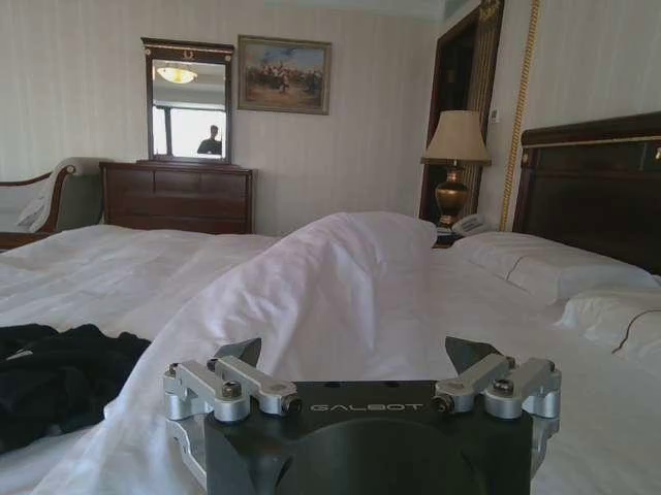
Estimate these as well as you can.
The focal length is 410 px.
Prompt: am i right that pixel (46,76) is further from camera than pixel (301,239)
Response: yes

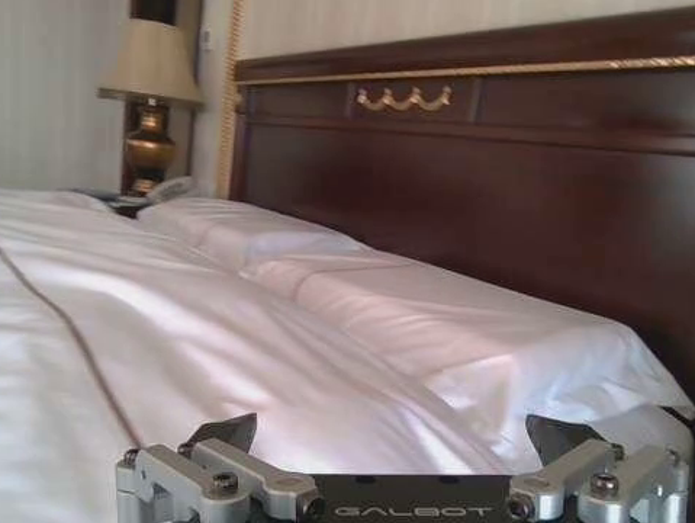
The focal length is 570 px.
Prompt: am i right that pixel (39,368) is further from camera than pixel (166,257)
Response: no

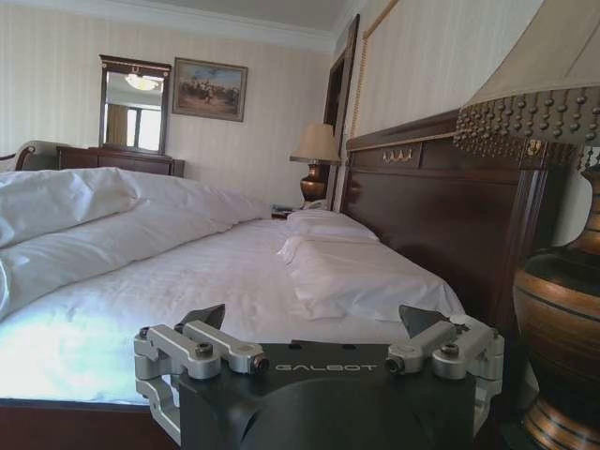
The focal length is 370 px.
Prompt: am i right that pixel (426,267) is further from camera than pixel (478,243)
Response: yes

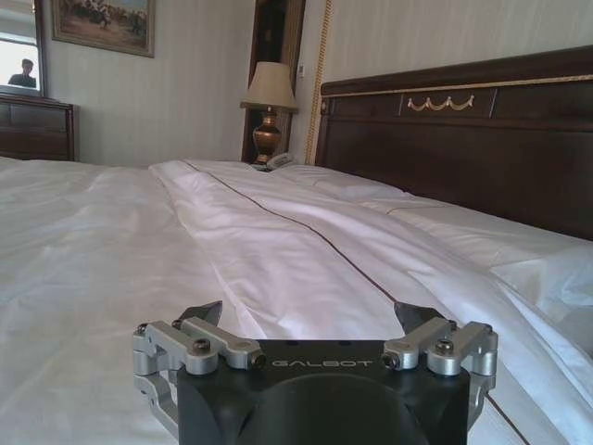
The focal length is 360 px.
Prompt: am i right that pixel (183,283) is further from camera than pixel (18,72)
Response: no

